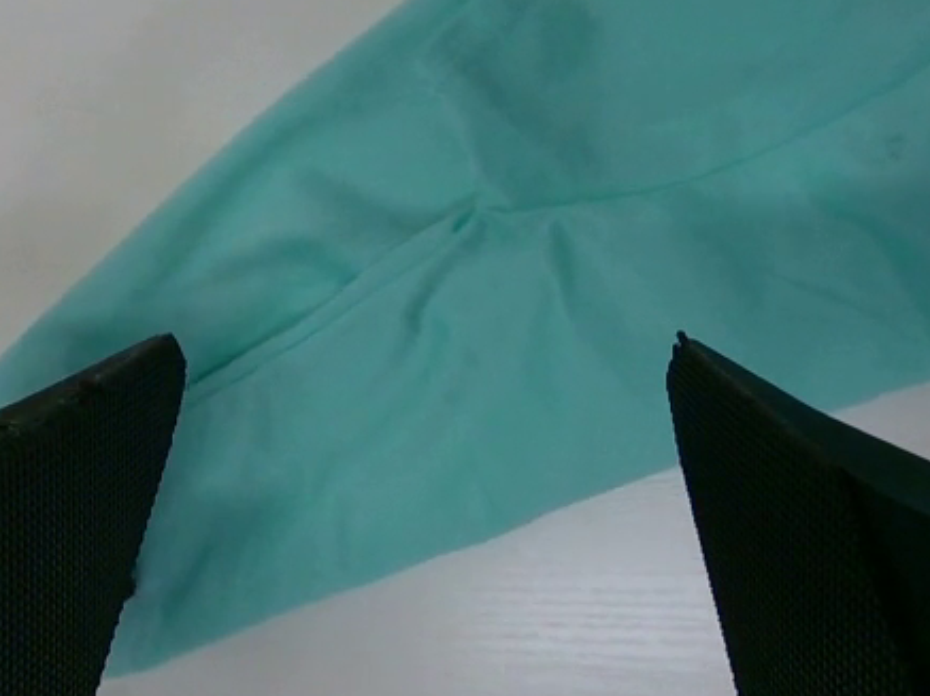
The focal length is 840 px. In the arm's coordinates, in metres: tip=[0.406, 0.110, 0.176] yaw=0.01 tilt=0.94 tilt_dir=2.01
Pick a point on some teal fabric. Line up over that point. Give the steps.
Teal fabric: pixel (765, 94)
Where the gripper would land: (670, 288)
Offset right in the picture ≈ 0.030 m
Offset up in the picture ≈ 0.065 m
Picture right, in the arm's axes = (cos(yaw), sin(yaw)) = (cos(0.01), sin(0.01)) = (1.000, 0.010)
Picture up, in the arm's axes = (-sin(yaw), cos(yaw)) = (-0.010, 1.000)
Move = offset right * picture right + offset up * picture up = 0.030 * (1.000, 0.010) + 0.065 * (-0.010, 1.000) = (0.029, 0.065) m
New position = tip + move = (0.406, 0.110) + (0.029, 0.065) = (0.435, 0.175) m
Length of the move = sqrt(0.029^2 + 0.065^2) = 0.071 m
Already lined up (within 0.02 m)? 0.071 >= 0.02, so no
